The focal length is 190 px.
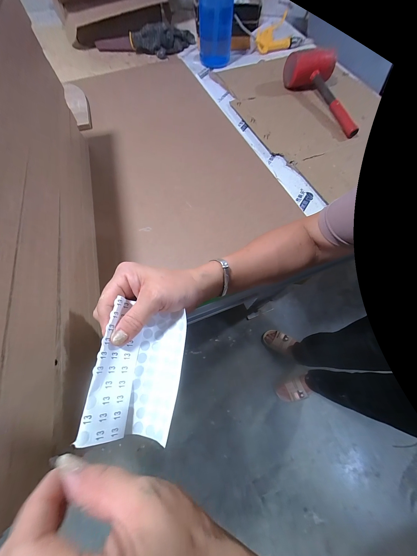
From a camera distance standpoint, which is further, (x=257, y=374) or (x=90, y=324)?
(x=257, y=374)

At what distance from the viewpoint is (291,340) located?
108.5cm

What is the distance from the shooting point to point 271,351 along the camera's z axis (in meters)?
1.139

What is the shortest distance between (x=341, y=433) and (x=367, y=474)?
0.192m

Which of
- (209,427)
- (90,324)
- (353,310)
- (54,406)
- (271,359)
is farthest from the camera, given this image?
(353,310)

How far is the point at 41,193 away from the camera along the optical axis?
0.746 feet

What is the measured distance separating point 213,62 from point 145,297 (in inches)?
38.08

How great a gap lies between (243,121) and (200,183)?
0.288 meters

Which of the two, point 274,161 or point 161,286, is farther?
point 274,161

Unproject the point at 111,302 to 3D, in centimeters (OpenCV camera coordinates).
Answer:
(-9.3, 2.3, 18.6)

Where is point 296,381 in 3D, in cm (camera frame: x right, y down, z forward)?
(46.8, 55.2, 103.8)

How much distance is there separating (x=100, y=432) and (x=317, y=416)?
4.082 ft

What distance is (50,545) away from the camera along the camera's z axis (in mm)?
87

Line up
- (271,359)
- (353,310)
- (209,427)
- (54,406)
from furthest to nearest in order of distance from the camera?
1. (353,310)
2. (271,359)
3. (209,427)
4. (54,406)

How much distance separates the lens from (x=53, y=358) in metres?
0.186

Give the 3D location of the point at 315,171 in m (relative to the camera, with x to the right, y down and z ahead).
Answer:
(0.261, -0.260, 0.474)

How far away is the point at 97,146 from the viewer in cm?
48.5

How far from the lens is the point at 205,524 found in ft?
0.394

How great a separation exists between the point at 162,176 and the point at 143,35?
67.1 cm

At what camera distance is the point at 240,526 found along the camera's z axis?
856 millimetres

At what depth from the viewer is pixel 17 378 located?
0.487 ft
